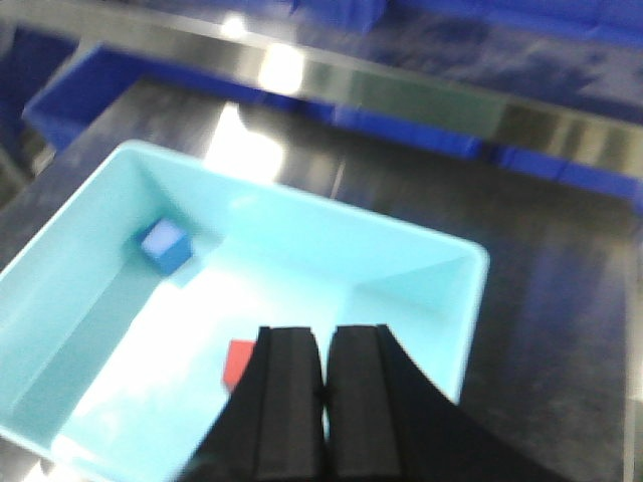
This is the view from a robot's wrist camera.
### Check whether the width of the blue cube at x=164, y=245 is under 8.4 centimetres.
yes

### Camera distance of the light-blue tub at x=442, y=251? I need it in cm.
38.3 centimetres or so.

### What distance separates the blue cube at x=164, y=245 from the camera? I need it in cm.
That's 45.8 centimetres.

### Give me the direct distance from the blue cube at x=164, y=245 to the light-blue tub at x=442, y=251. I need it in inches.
Around 9.8 inches.

